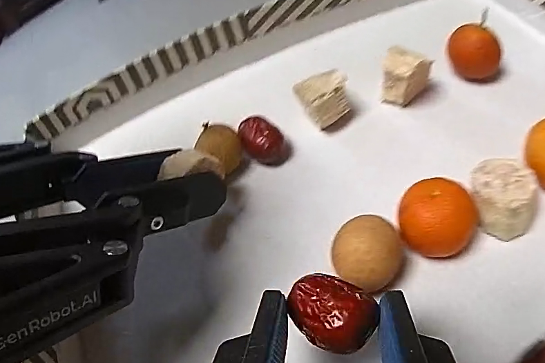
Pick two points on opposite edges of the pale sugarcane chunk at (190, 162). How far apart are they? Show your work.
Actual size ≈ 2.4 cm
Opposite edges: (161, 165), (218, 161)
Size in the image = √((218 − 161)² + (165 − 161)²) = 57 px
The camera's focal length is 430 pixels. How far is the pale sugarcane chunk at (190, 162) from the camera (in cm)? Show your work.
Distance = focal length × actual size / size in the image = 430 × 2.4 / 57 = 18.1 cm
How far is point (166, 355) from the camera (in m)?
0.153
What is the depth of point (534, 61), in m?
0.229
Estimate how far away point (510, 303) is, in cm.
14.7
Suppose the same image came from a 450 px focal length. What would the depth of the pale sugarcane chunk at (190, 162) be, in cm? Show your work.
Distance = focal length × actual size / size in the image = 450 × 2.4 / 57 = 18.9 cm
